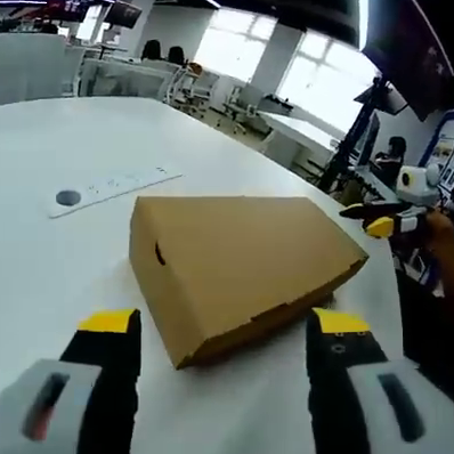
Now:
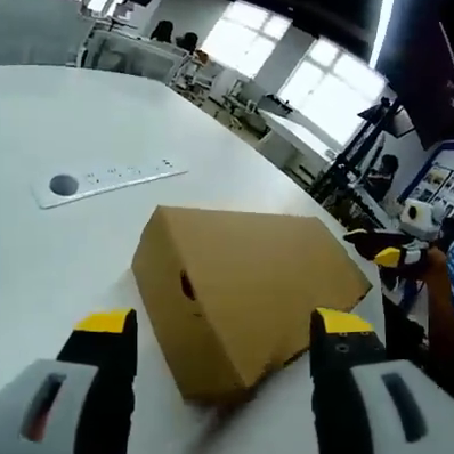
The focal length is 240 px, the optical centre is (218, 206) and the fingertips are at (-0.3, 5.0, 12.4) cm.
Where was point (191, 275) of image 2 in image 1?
[163, 249]
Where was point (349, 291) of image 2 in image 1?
[341, 262]
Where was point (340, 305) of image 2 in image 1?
[331, 276]
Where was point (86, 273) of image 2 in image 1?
[88, 265]
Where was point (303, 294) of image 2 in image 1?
[291, 271]
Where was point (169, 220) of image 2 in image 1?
[151, 209]
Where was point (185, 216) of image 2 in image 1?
[167, 204]
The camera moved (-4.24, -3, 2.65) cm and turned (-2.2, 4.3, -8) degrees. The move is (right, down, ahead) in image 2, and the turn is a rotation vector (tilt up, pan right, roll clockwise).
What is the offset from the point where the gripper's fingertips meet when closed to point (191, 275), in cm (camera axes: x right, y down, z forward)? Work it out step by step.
In image 1: (163, 249)
Lens distortion: small
Corrected for the turn = (163, 249) rotated by (2.2, -4.3, 8) degrees = (139, 231)
Parallax in x = 139 - 191 = -52 px
Pixels from centre = 139 - 218 = -79 px
Depth = (focal length · move right - pixels from centre · move ahead) / parallax = (240 · (-4.24) - (-79) · 2.65) / (-52) = (-1017.6 - (-209.35)) / (-52) = -808.25 / (-52) = 15.5 cm
Right of the camera = (x - centre x) · depth / focal length = (191 - 218) · 15.5 / 240 = -1.7 cm
Down from the camera = (y - centre y) · depth / focal length = (275 - 206) · 15.5 / 240 = 4.5 cm
From the fingertips = (right, down, depth) - fingertips = (-1.7, 4.5, 15.5) - (-0.3, 5.0, 12.4) = (-1.4, -0.5, 3.1) cm
Would closing now pinch that exact spot? no
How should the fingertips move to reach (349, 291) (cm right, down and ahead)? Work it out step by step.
In image 1: (341, 262)
Lens distortion: too large to triangulate
Depth by eye ≈ 25.8 cm
Right of the camera ≈ 16.6 cm
Down from the camera ≈ 10.8 cm
From the fingertips = (right, down, depth) - fingertips = (16.6, 10.8, 25.8) - (-0.3, 5.0, 12.4) = (16.9, 5.8, 13.4) cm
Would closing now pinch that exact spot? no
